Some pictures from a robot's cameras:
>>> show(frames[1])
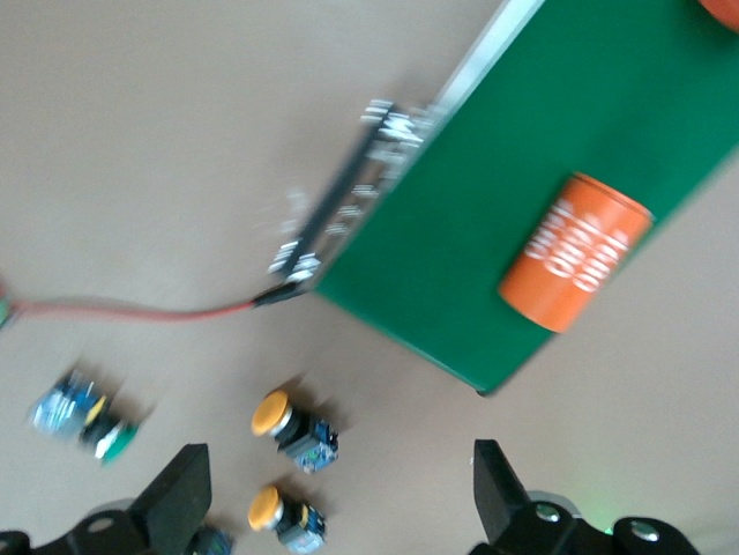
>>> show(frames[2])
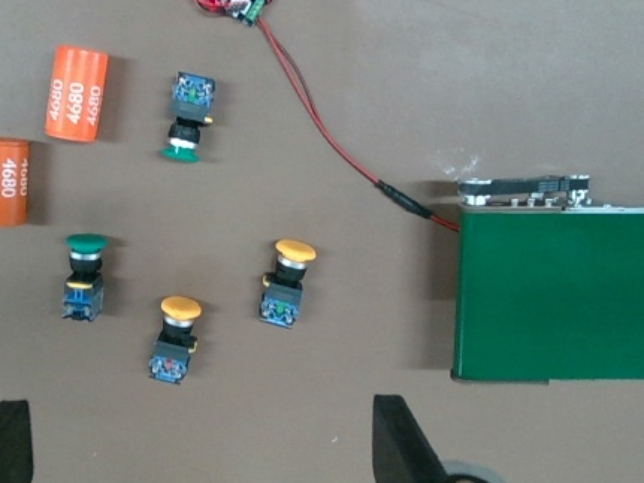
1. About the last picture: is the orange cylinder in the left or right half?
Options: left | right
left
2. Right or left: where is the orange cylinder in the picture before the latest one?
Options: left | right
right
